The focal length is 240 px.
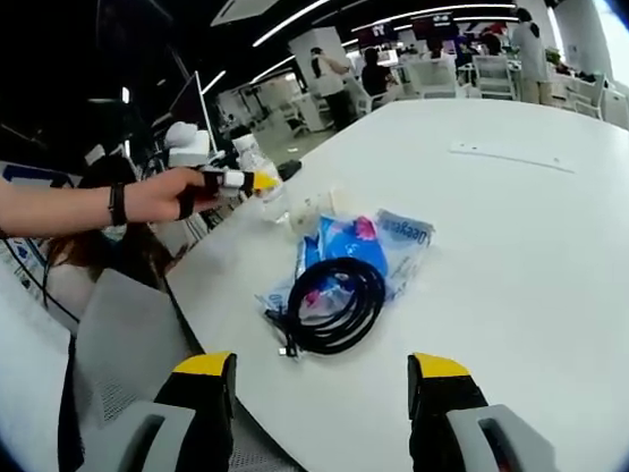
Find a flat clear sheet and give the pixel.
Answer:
(513,156)

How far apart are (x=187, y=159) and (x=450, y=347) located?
40.0 centimetres

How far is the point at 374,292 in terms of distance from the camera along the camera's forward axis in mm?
229

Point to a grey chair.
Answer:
[122,338]

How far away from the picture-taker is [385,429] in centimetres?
14.2

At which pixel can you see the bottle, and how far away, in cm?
[253,160], 39.7 cm

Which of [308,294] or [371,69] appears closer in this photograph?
[308,294]

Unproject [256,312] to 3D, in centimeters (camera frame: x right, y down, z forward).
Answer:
(-7.8, 10.3, 30.4)

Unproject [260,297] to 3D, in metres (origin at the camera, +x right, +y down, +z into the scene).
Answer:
(-0.067, 0.076, 0.282)

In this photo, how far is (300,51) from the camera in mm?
3800

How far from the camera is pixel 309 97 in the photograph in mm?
3557

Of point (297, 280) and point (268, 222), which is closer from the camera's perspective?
point (297, 280)

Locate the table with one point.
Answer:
(530, 264)

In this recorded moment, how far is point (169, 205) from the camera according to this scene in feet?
0.962

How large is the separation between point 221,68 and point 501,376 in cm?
543.9

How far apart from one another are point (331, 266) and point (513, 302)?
0.207 metres

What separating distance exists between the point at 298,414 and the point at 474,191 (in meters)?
0.387

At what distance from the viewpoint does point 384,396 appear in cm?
16.6

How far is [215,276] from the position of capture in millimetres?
413

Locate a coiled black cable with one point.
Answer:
(332, 296)

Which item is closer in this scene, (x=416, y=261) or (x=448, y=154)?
(x=416, y=261)

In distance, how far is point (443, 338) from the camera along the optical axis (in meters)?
0.184
